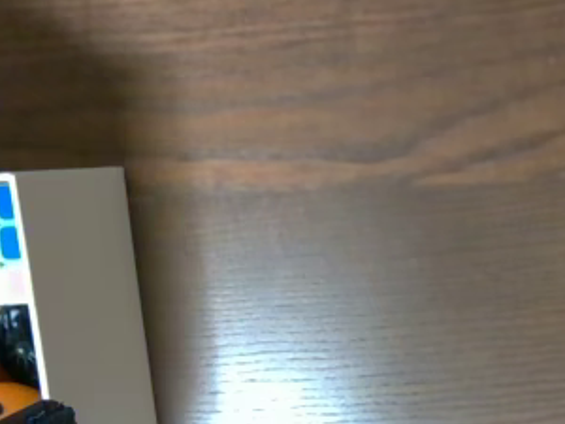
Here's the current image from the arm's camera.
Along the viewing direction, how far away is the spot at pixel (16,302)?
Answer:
29.7 centimeters.
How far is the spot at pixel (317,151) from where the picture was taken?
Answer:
32.5 centimeters.
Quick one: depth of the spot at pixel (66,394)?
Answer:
26.6 centimeters.
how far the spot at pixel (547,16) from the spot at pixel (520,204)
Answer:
9.7 centimeters.
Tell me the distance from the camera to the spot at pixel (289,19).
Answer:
32.2 centimeters.
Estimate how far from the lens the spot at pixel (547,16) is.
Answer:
30.0 centimeters.
